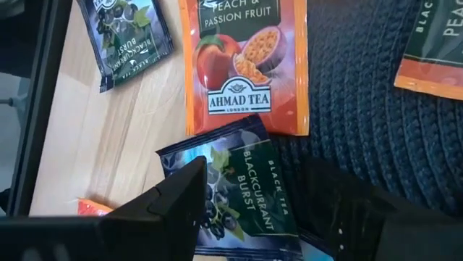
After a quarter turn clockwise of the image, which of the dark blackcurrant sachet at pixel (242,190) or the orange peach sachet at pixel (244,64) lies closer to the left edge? the dark blackcurrant sachet
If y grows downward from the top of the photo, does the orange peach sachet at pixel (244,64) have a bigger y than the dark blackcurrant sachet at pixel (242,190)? no
